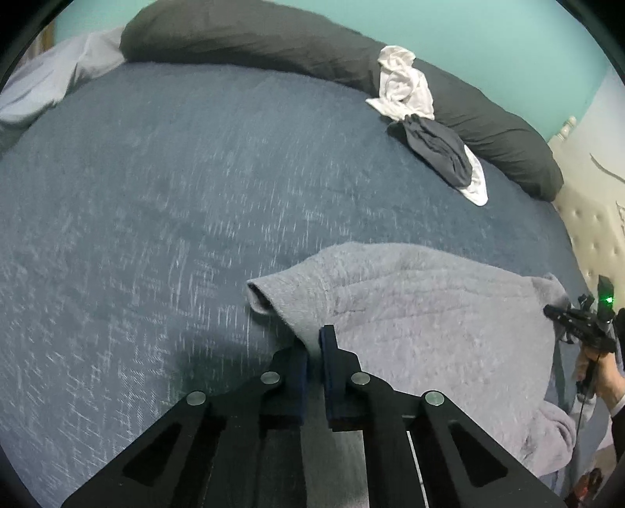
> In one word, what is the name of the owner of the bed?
Unknown
> Can you measure the blue bed at (176, 195) to the point at (410, 313)? Tell me briefly.
23.0 cm or so.
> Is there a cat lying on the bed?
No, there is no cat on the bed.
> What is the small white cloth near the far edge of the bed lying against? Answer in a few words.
The long dark pillow or bolster.
